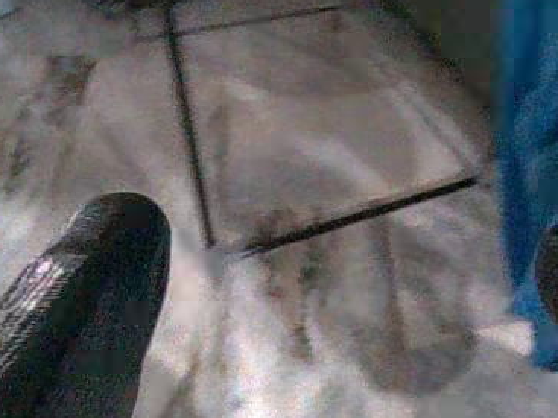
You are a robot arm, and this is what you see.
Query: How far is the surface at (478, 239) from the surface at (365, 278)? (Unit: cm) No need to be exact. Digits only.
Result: 23
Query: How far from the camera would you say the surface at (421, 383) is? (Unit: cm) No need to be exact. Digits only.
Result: 89
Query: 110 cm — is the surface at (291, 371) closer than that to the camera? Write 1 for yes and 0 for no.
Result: 1
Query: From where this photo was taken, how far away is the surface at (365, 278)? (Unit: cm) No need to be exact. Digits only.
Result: 100
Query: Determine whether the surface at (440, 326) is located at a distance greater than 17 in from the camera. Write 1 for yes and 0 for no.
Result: 1
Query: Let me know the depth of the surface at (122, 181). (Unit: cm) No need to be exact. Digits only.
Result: 110
